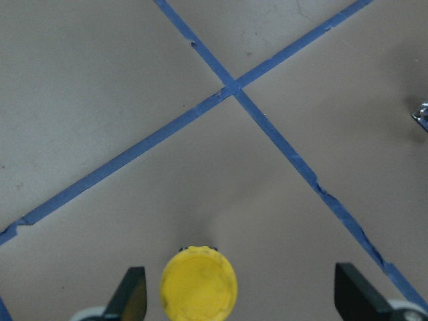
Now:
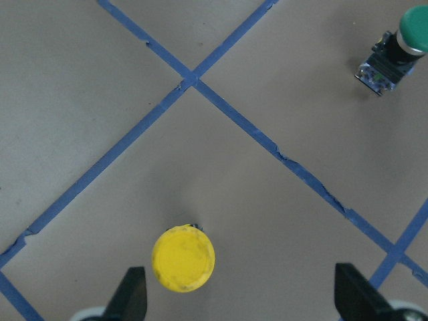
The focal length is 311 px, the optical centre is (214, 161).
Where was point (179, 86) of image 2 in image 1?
[218, 93]
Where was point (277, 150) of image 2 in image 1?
[315, 181]
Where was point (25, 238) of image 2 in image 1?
[18, 228]
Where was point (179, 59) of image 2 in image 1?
[223, 66]
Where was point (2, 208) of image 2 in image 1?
[0, 189]
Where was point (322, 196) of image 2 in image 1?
[360, 243]
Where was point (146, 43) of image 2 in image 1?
[192, 43]
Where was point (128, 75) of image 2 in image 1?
[166, 73]
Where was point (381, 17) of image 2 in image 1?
out of view
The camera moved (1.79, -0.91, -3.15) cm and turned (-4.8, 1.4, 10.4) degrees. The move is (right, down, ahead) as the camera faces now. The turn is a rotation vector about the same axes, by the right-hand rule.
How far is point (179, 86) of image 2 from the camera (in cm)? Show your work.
In image 1: (218, 93)
Lens distortion: small
Corrected for the turn = (218, 93) rotated by (4.8, -1.4, -10.4) degrees = (195, 66)
Shift in y = 66 - 86 = -20 px
Pixels from centre = 66 - 161 = -95 px
Depth = (focal length * move down - pixels from centre * move ahead) / shift = (311 * (-0.91) - (-95) * (-3.15)) / (-20) = (-283.01 - 299.25) / (-20) = -582.26 / (-20) = 29.1 cm
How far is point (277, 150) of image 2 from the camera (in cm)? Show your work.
In image 1: (315, 181)
Lens distortion: small
Corrected for the turn = (315, 181) rotated by (4.8, -1.4, -10.4) degrees = (306, 137)
Shift in x = 306 - 277 = 29 px
Pixels from centre = 306 - 214 = 92 px
Depth = (focal length * move right - pixels from centre * move ahead) / shift = (311 * 1.79 - 92 * (-3.15)) / 29 = (556.69 - (-289.8)) / 29 = 846.49 / 29 = 29.2 cm
